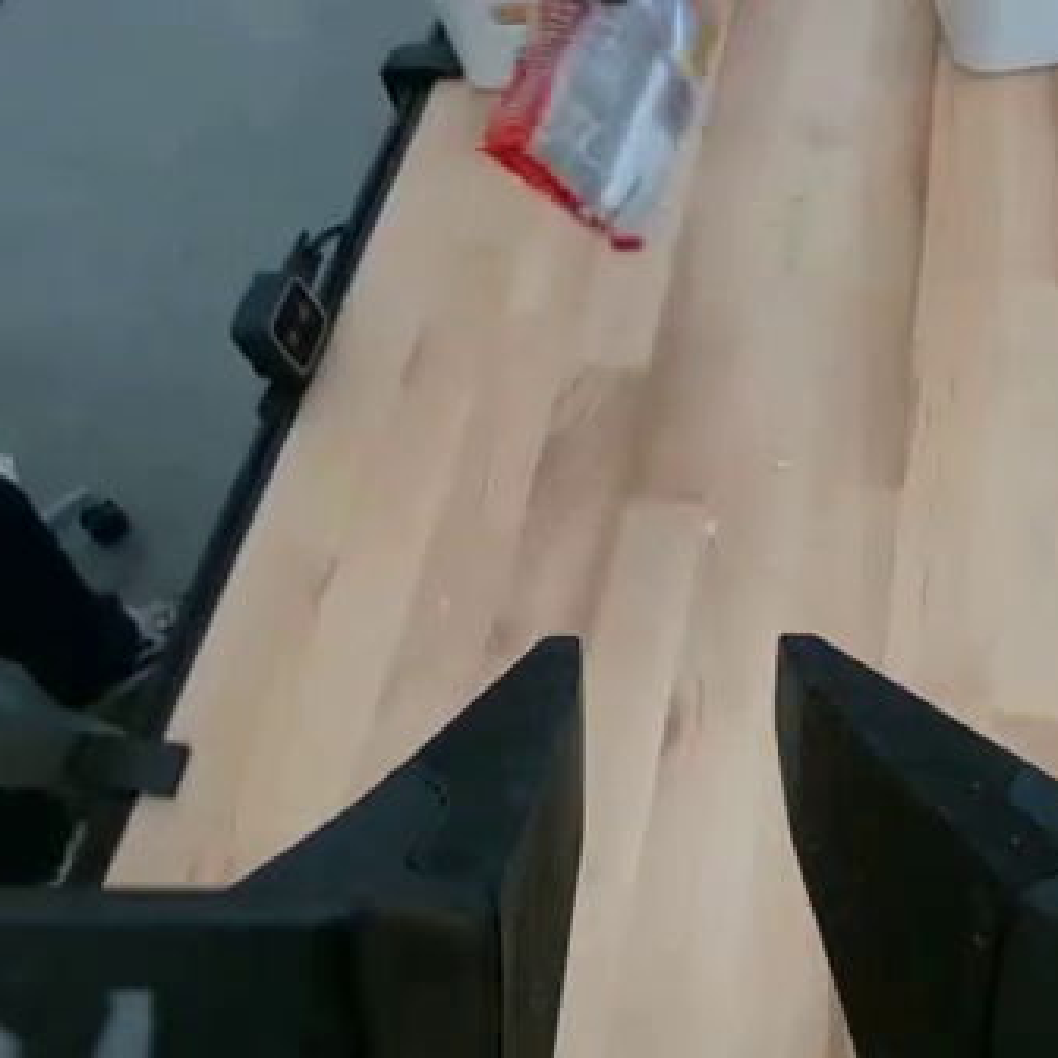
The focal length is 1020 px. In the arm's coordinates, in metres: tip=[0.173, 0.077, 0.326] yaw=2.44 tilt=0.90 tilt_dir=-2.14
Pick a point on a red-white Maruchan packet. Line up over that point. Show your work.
Red-white Maruchan packet: pixel (590, 124)
Going straight down, the gripper lands at: (761, 981)
Offset right in the picture ≈ -0.044 m
Offset up in the picture ≈ 0.315 m
Picture right, in the arm's axes = (cos(yaw), sin(yaw)) = (cos(2.44), sin(2.44)) = (-0.764, 0.645)
Picture up, in the arm's axes = (-sin(yaw), cos(yaw)) = (-0.645, -0.764)
Move = offset right × picture right + offset up × picture up = -0.044 × (-0.764, 0.645) + 0.315 × (-0.645, -0.764) = (-0.170, -0.269) m
Target = tip + move = (0.173, 0.077) + (-0.170, -0.269) = (0.003, -0.192) m
Length of the move = √((-0.170)² + (-0.269)²) = 0.318 m
Lined up before moving (within 0.02 m)? 0.318 ≥ 0.02, so no
